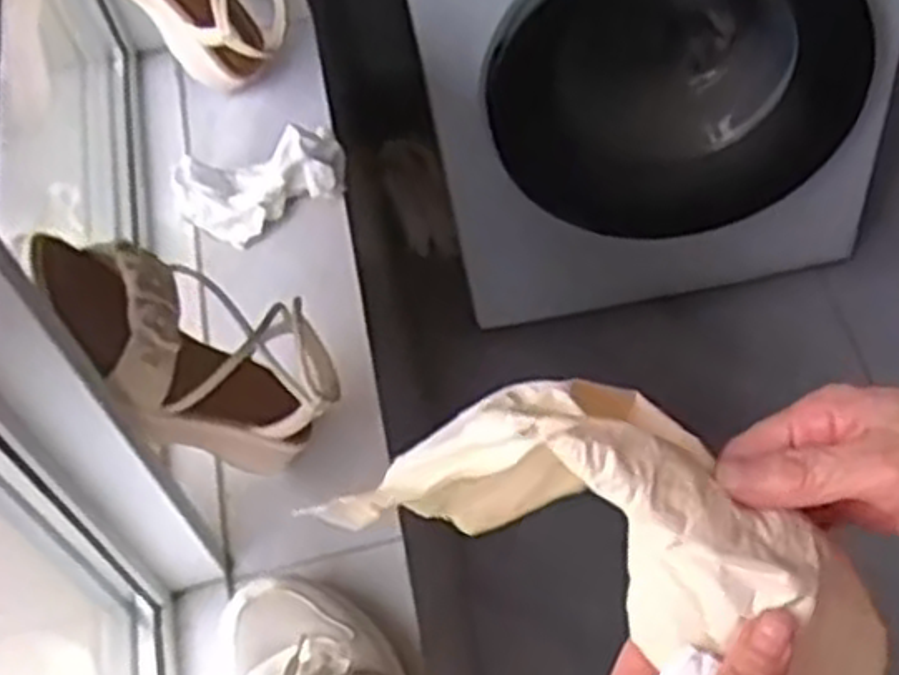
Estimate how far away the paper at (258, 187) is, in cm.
94.1
